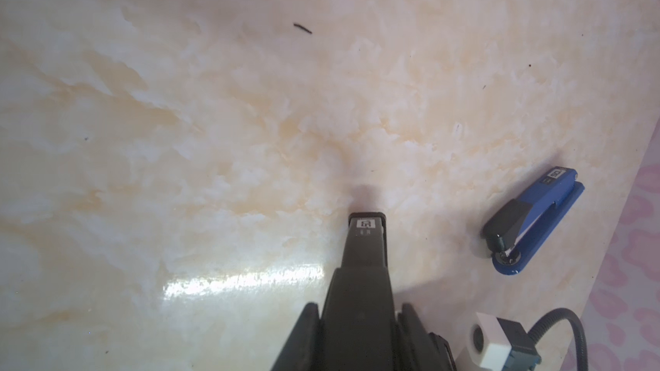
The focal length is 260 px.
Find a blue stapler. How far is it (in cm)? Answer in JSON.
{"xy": [519, 227], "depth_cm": 30.4}
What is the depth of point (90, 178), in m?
0.151
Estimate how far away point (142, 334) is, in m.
0.183
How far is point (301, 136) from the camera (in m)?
0.197
